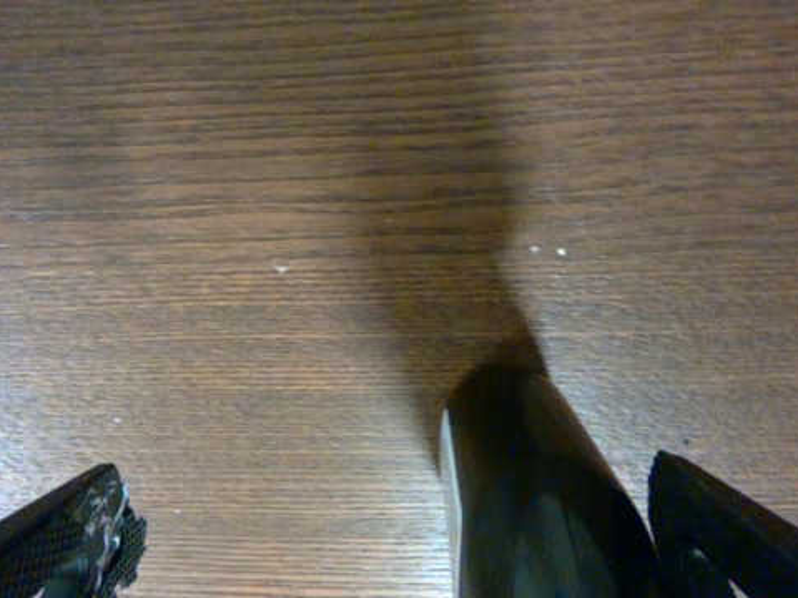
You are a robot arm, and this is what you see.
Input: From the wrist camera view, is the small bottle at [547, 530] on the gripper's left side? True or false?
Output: False.
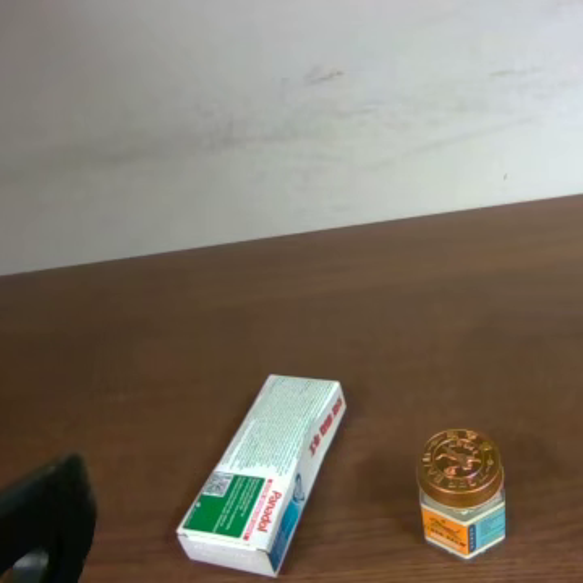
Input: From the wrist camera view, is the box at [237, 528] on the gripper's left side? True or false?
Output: True.
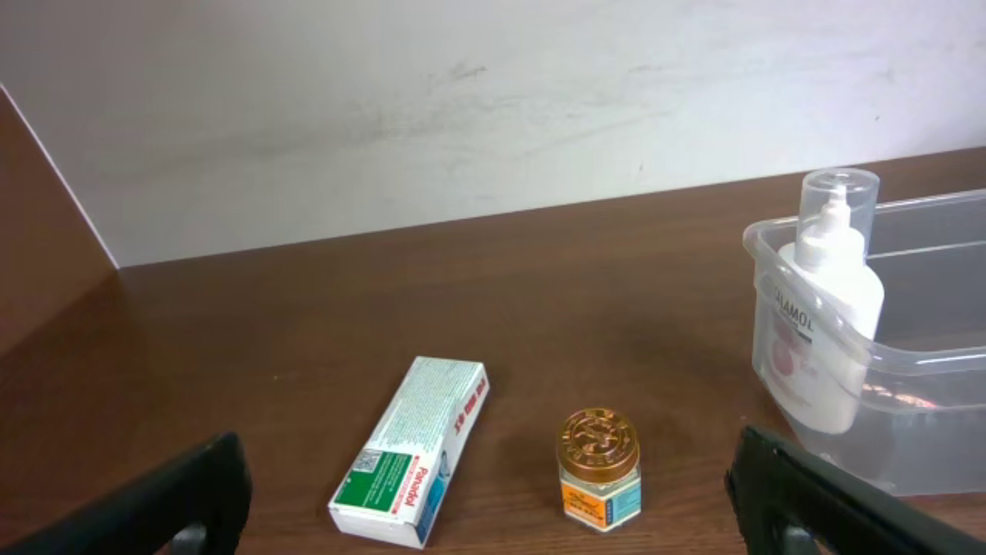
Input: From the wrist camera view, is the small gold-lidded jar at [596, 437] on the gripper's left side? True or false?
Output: False.
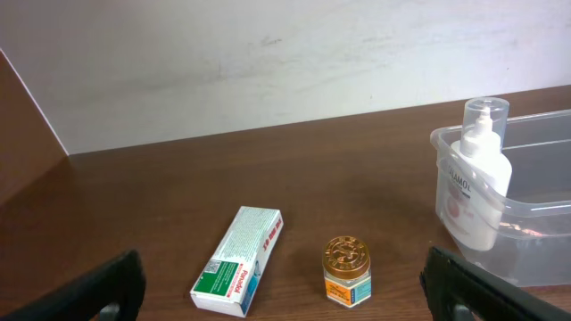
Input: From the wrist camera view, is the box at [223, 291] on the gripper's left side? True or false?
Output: True.
